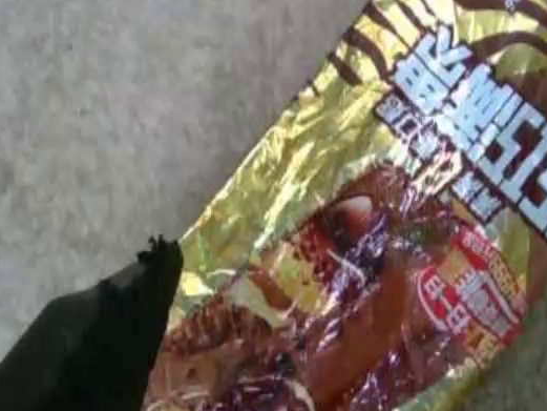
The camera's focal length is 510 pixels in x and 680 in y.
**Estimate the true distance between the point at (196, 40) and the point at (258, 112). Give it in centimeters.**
Approx. 2.8 centimetres.

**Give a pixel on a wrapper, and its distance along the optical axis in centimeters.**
(351, 304), 13.0 centimetres

